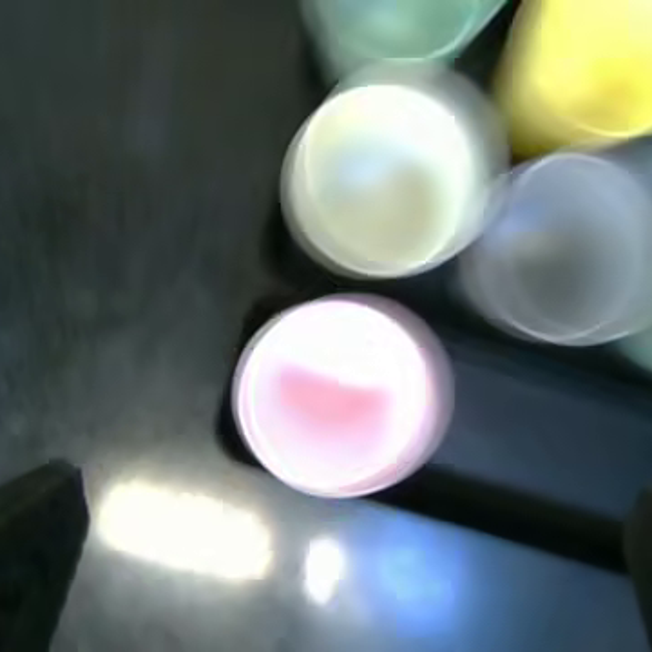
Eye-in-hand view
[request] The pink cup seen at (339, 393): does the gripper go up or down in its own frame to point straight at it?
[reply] Move the gripper down.
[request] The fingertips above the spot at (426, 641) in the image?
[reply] Yes.
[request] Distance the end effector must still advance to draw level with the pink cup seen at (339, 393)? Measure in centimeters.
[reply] Around 14.0 cm forward.
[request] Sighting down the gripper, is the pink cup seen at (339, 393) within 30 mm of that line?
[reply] No.
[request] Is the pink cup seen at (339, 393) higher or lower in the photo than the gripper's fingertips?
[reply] The pink cup seen at (339, 393) is higher in the photo.
